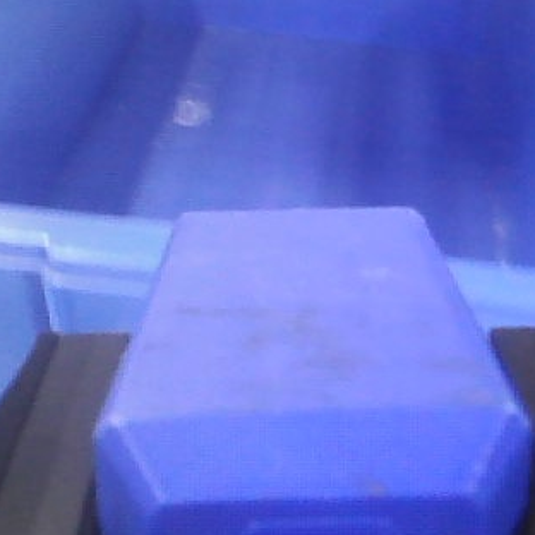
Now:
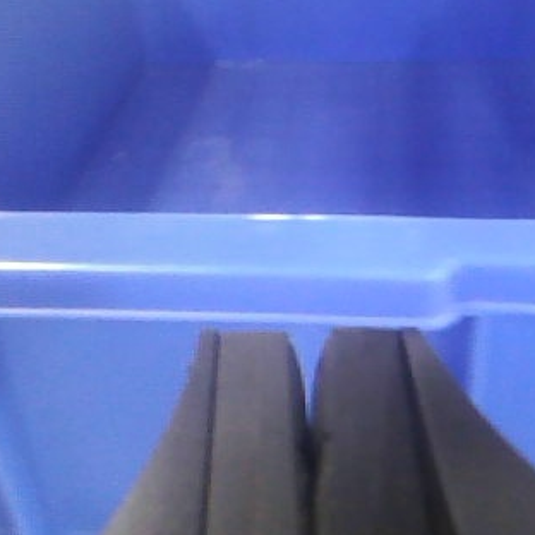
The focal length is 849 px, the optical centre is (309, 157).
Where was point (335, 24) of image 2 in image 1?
[309, 7]
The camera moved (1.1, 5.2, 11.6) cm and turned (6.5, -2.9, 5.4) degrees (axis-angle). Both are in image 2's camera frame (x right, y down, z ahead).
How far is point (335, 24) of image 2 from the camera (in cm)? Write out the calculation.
In image 1: (309, 7)
Lens distortion: small
Corrected for the turn = (309, 7) rotated by (-6.5, 2.9, -5.4) degrees = (342, 103)
Shift in y = 103 - 24 = 79 px
Pixels from centre = 103 - 157 = -54 px
Depth = (focal length · move down - pixels from centre · move ahead) / shift = (849 · 5.2 - (-54) · 11.6) / 79 = (4414.8 - (-626.4)) / 79 = 5041.2 / 79 = 63.8 cm
